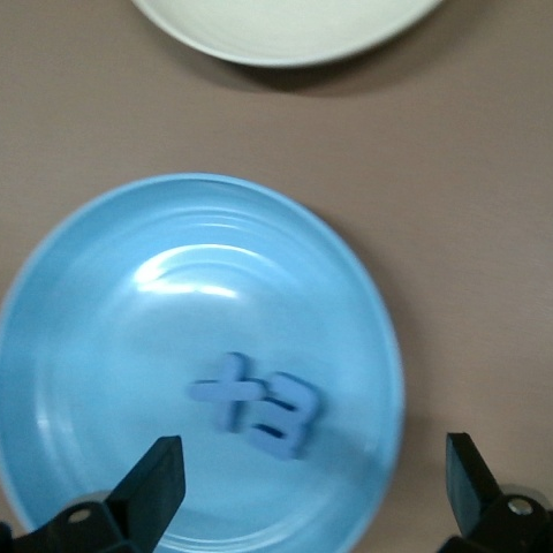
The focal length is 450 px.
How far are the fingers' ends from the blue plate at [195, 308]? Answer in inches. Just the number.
4.2
